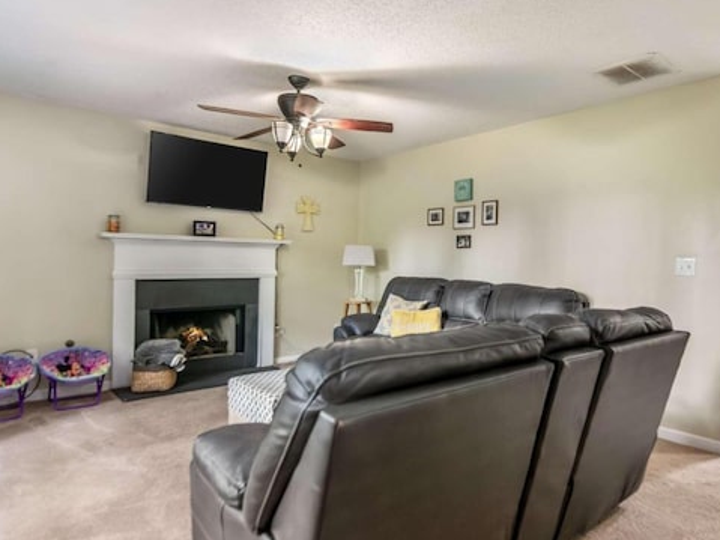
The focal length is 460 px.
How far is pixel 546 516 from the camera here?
1.63 meters

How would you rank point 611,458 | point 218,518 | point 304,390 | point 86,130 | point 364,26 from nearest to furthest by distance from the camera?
point 304,390
point 218,518
point 611,458
point 364,26
point 86,130

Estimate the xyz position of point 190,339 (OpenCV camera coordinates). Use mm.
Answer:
(-1665, 684, 4774)

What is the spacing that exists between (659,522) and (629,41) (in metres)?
2.43

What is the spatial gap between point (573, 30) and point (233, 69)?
2.08 m

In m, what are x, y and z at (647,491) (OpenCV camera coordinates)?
(1.49, 1.15, 2.26)

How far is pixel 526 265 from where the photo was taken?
3.90 m

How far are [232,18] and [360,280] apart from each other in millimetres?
3338

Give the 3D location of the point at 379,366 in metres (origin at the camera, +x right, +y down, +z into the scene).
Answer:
(0.05, 0.22, 1.07)

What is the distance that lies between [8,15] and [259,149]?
2534mm

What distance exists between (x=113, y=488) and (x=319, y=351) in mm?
2006

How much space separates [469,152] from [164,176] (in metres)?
2.88

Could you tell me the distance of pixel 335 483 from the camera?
0.98 meters

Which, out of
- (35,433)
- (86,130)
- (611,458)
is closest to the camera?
(611,458)

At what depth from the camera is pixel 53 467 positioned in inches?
108

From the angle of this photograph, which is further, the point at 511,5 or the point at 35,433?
the point at 35,433

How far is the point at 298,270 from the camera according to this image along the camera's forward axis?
5370 mm

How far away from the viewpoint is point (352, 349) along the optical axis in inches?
43.3

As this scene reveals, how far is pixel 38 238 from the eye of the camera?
3974 mm

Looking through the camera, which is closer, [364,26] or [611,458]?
[611,458]

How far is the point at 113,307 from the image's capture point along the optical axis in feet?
14.0

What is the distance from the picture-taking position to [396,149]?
5.11 m

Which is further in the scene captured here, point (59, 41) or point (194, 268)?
point (194, 268)
